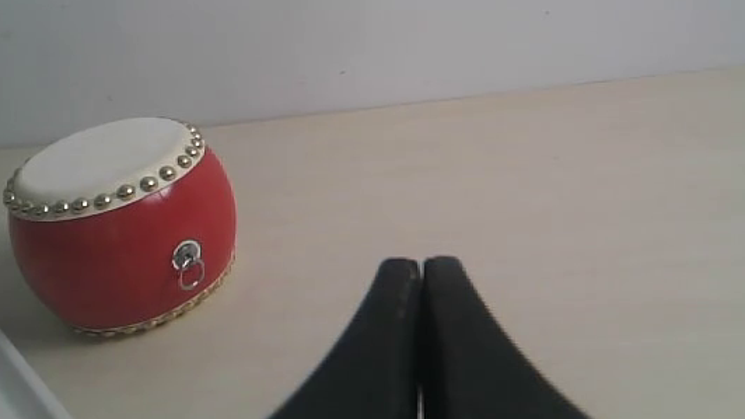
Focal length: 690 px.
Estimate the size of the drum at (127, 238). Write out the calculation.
True span ≈ 14.6 cm
Endpoints: (93, 128), (155, 325)
Apparent span = √((155 − 93)² + (325 − 128)²) = 207 px
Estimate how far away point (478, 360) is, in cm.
8.3
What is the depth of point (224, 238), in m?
0.468
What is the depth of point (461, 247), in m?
0.474
